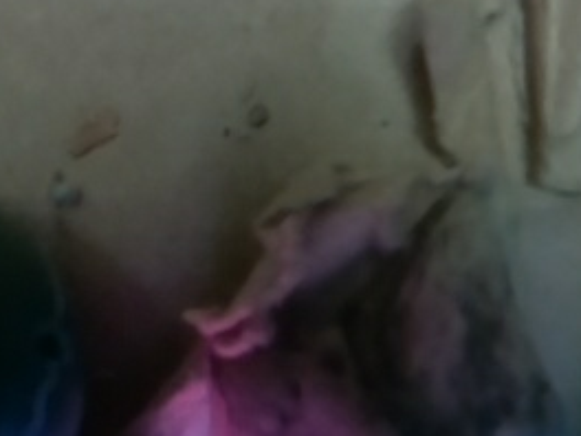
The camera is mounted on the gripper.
**Question:** Tell me the distance from the camera to the point at (562, 153). Measure in inches. A rough figure will do. Format: JSON
**Answer:** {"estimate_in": 2}

**Question:** How far is the point at (549, 124) located from the point at (218, 38)? Measure in inches. A rough figure will do. Format: JSON
**Answer:** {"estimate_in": 1}

**Question:** Need depth of the point at (542, 27) from the camera. Measure in inches. A rough figure will do. Format: JSON
**Answer:** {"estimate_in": 2}

**Question:** Report the depth value at the point at (84, 97). Measure in inches. A rough figure will do. Format: JSON
**Answer:** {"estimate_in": 2}

**Question:** Checking: how far is the point at (549, 124) from my camera right now? Measure in inches. A rough figure will do. Format: JSON
**Answer:** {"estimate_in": 2}

**Question:** Depth reading at the point at (284, 31)? Measure in inches. A rough figure will do. Format: JSON
**Answer:** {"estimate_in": 2}

